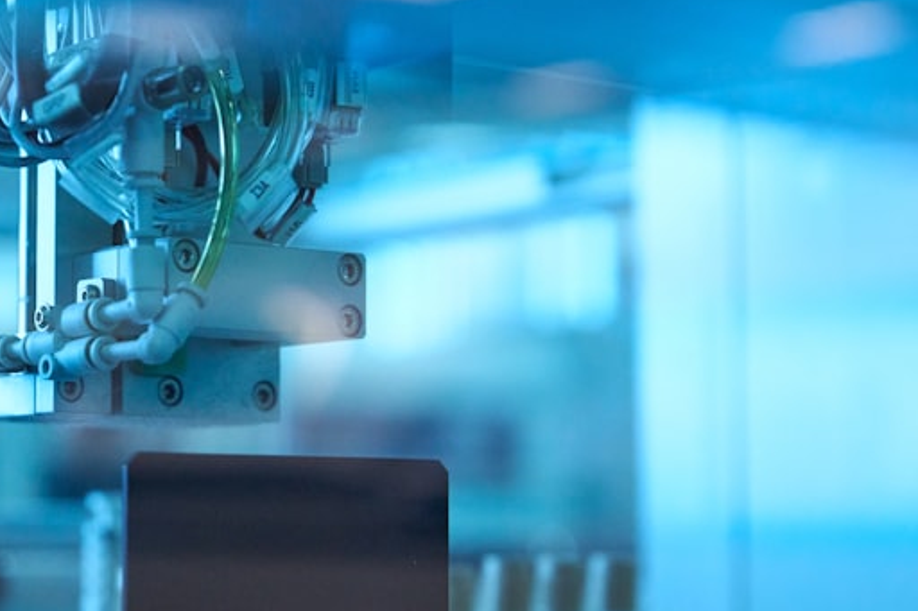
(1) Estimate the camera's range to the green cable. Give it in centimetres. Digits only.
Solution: 97.5
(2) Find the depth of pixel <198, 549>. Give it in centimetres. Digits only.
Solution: 94.4
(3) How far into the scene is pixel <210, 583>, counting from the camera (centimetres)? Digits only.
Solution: 94.5
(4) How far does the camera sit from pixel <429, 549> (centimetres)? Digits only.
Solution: 99.6
